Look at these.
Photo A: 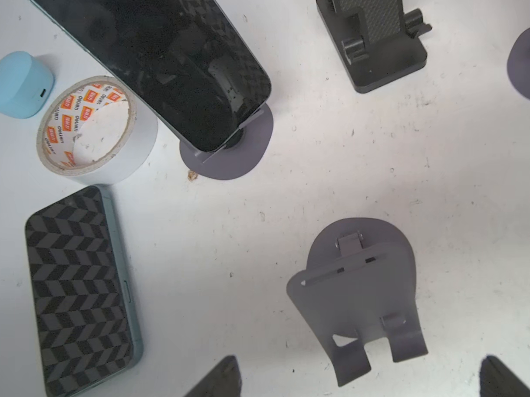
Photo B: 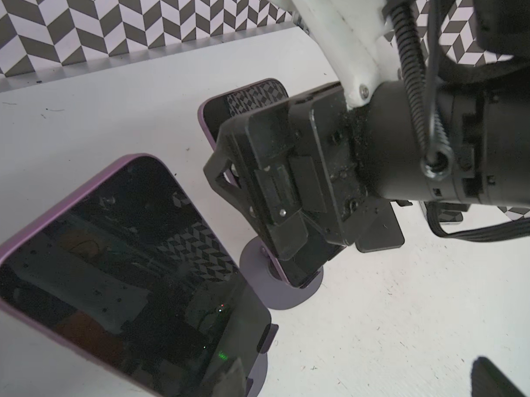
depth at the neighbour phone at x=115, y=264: 141 millimeters
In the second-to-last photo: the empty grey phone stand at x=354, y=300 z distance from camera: 142 millimeters
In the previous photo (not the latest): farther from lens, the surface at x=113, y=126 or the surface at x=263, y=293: the surface at x=113, y=126
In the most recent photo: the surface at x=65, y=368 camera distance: 256 millimeters
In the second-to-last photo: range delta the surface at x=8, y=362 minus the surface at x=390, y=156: 67 millimeters
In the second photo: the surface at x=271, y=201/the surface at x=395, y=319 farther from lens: the surface at x=395, y=319
